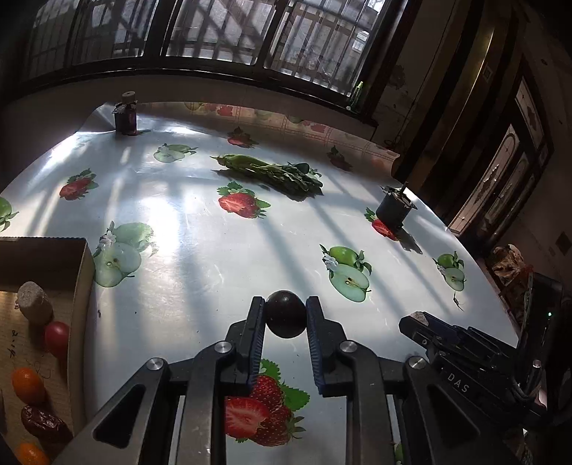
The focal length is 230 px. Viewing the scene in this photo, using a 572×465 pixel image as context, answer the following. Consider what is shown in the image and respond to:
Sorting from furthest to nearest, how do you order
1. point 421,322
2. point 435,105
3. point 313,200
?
point 435,105 > point 313,200 > point 421,322

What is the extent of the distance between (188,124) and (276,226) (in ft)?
1.274

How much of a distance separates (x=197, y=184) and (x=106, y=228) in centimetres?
14.8

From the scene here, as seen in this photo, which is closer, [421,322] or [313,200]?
[421,322]

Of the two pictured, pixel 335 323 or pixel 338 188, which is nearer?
pixel 335 323

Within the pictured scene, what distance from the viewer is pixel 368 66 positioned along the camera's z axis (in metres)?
1.010

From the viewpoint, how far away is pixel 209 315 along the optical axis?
17.4cm

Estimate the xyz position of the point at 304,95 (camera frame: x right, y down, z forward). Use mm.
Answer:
(98, -717, 1029)

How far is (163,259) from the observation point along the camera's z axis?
199 millimetres

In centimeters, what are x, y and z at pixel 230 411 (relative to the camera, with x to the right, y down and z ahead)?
(-4.0, 12.5, 12.0)

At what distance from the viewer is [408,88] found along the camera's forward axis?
3.439 feet

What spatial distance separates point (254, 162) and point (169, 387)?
356 mm

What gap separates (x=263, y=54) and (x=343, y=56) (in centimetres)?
45.6

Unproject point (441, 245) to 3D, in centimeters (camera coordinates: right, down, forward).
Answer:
(33.1, 2.4, 40.2)

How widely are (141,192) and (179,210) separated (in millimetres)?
69

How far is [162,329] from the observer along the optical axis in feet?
0.489

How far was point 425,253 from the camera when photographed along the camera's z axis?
381mm

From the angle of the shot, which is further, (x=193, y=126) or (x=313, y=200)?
(x=193, y=126)

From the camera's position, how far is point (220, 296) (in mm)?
192

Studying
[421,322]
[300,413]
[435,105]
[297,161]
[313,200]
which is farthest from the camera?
[435,105]

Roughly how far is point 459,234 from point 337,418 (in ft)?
10.483

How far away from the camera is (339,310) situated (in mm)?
222

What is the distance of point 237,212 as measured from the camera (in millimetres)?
289
